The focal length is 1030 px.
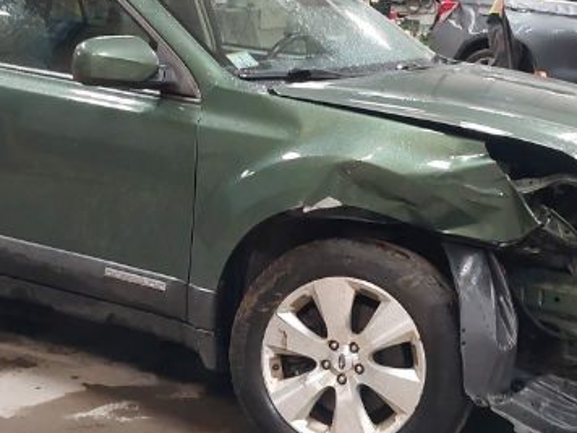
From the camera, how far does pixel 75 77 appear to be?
3069 millimetres

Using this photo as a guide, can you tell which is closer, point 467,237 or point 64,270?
point 467,237

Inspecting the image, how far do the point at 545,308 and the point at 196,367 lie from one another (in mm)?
1457

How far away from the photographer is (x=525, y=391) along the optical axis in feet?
9.31

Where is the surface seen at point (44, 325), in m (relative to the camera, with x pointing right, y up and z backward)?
(-1.01, -0.45, -4.20)

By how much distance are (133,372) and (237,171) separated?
44.6 inches

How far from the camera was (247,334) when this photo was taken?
302cm

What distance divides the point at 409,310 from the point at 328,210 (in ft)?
1.16

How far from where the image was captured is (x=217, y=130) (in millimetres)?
3025

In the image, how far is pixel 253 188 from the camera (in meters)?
2.96

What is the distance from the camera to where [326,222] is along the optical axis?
3.02 meters

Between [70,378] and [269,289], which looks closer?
[269,289]

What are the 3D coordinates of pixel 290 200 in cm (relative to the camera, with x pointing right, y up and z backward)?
(1, 5, -289)

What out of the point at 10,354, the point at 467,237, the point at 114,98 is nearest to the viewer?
the point at 467,237

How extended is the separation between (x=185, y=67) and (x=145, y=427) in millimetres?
1168

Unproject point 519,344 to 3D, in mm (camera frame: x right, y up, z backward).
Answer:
(658, -366, -2977)

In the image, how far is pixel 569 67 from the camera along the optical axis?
8.96 metres

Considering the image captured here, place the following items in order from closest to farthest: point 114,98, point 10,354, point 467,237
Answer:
point 467,237
point 114,98
point 10,354

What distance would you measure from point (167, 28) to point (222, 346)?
3.29ft

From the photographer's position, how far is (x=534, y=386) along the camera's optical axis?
2.87 metres

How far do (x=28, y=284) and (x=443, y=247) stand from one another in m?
1.47

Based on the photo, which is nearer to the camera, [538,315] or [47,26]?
[538,315]

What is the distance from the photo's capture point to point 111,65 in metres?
3.00
